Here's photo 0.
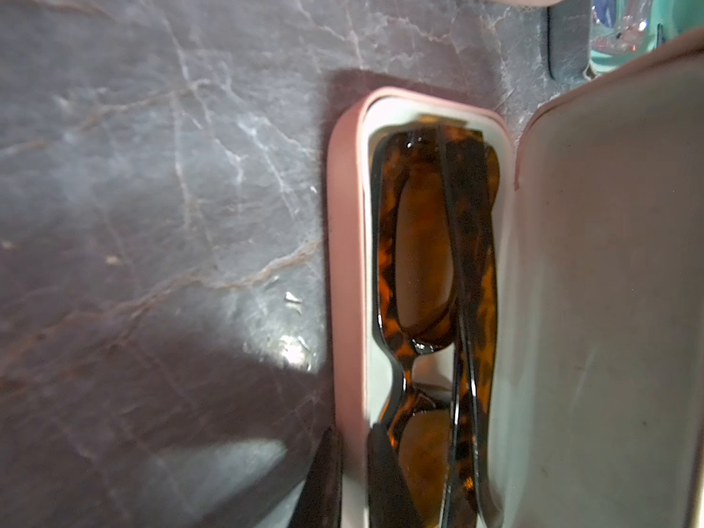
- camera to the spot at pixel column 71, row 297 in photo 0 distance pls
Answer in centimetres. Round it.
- 6cm.
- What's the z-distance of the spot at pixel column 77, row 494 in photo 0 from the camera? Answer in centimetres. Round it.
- 7cm.
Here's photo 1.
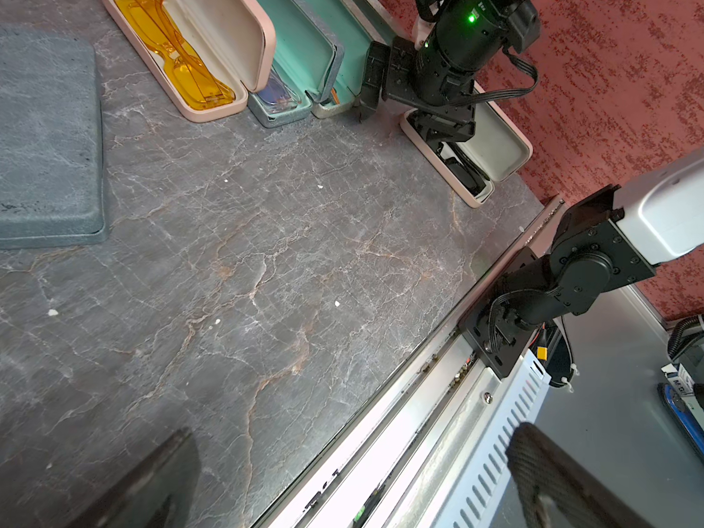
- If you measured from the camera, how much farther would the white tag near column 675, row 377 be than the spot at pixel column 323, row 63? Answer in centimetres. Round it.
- 12cm.
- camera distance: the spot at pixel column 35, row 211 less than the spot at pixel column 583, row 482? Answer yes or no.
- No.
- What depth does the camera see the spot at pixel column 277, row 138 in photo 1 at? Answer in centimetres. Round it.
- 35cm.
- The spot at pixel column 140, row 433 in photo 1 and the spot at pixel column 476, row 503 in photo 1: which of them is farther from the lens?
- The spot at pixel column 476, row 503 in photo 1.
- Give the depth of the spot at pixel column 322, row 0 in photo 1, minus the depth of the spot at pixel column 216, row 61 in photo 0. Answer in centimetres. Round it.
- 31cm.
